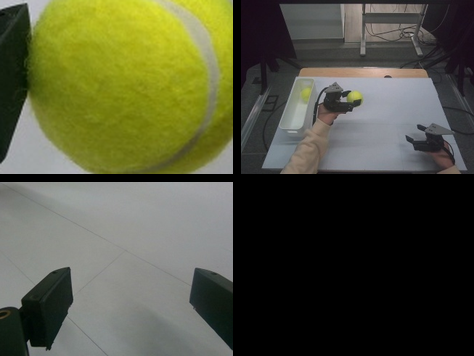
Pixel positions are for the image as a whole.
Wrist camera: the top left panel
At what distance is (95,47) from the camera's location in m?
0.09

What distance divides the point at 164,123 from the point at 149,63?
0.02m

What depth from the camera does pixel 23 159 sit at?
0.24 meters

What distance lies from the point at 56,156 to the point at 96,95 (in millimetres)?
171

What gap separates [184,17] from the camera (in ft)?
0.27

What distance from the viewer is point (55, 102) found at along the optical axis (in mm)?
95

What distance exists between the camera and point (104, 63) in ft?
0.28

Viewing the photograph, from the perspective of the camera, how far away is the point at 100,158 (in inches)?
3.75

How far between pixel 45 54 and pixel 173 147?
0.145 feet

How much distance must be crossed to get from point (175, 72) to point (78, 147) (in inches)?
1.42

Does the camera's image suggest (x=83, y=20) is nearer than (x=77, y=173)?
Yes

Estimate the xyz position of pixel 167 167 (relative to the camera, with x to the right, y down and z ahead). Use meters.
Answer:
(0.014, 0.022, 0.095)

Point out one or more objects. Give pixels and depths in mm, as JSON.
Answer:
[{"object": "ball", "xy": [140, 69], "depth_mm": 82}]

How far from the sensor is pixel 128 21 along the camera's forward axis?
0.269ft

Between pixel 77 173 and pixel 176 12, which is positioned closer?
pixel 176 12

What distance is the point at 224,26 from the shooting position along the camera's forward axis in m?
0.09

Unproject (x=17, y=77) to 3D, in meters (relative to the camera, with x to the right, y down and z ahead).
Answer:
(-0.029, -0.003, 0.096)
